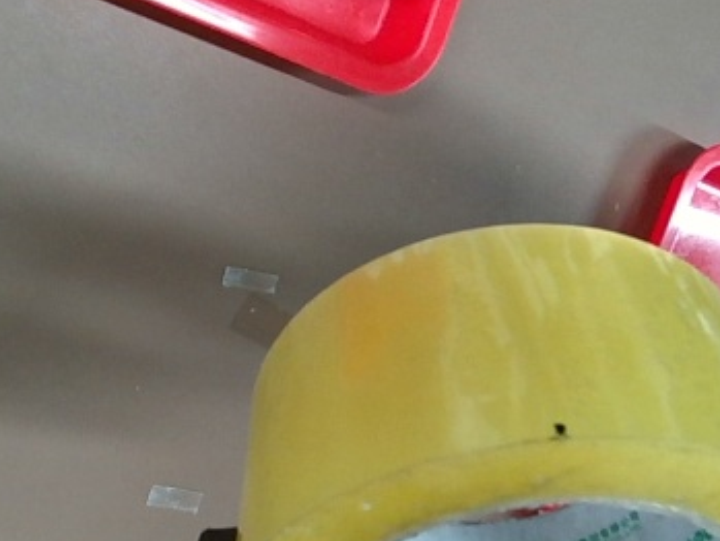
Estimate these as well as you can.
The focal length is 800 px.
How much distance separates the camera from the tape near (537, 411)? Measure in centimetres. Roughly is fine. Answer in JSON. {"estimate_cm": 11}
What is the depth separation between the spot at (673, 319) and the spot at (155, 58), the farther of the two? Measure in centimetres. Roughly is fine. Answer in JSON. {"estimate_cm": 25}
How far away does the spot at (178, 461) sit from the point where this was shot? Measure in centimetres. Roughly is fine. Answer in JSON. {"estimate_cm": 45}
